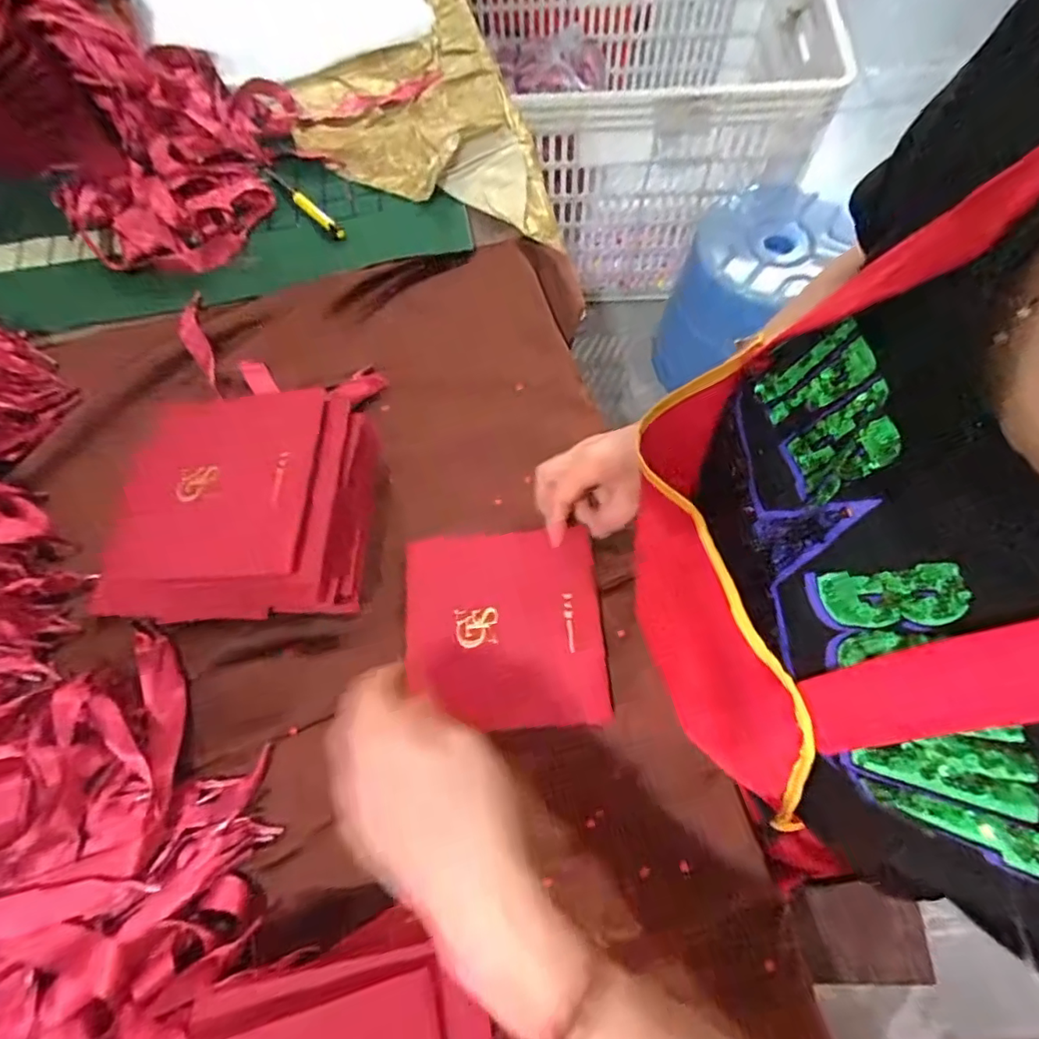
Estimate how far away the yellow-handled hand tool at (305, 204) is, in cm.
53.3
